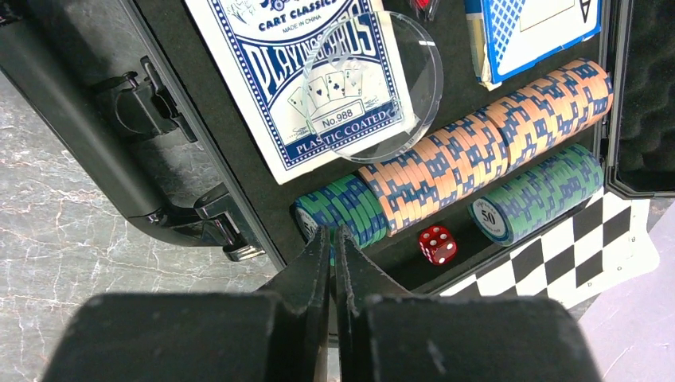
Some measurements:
### Looking at this photo, what's the depth of the spot at 300,40?
[a] 0.063 meters
[b] 0.032 meters
[c] 0.125 meters
[d] 0.247 meters
c

### Which of these is closer to the viewer: the spot at 40,345 or the spot at 258,153?
[a] the spot at 40,345
[b] the spot at 258,153
b

### From the camera's viewpoint, is the spot at 460,235 closer in than the spot at 239,229?
[a] Yes
[b] No
b

### Tell me how far it is between the spot at 300,40 and the spot at 460,235.
[a] 0.024 meters
[b] 0.086 meters
[c] 0.045 meters
[d] 0.162 meters
d

### Estimate the distance that separates the spot at 40,345 and the spot at 392,132.
[a] 0.134 meters
[b] 0.236 meters
b

### Checking: how far is the spot at 392,132 from my camera right now?
[a] 0.385 meters
[b] 0.147 meters
[c] 0.238 meters
b

### In this picture, how far from the camera is the spot at 271,120?
[a] 0.223 meters
[b] 0.133 meters
b

